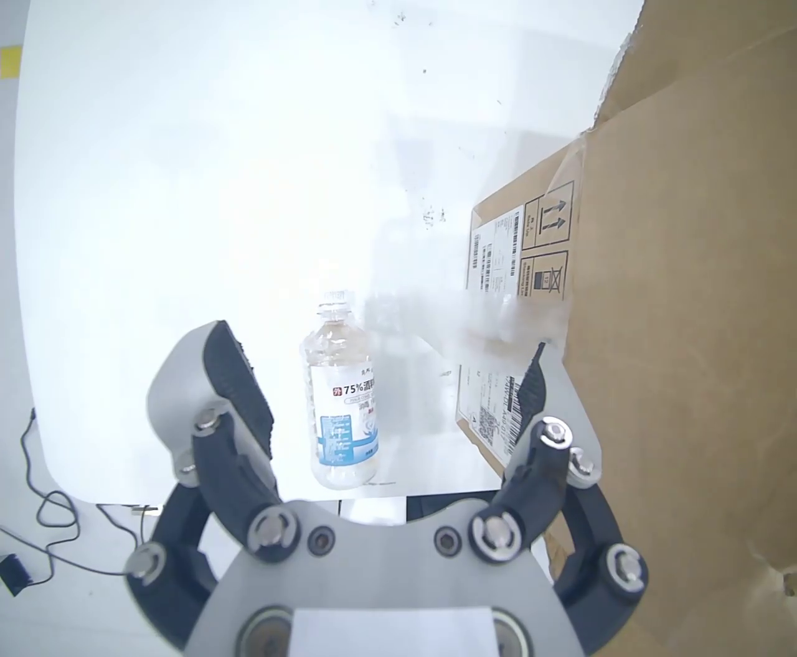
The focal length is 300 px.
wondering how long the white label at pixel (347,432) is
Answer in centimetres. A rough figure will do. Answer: 9 cm.
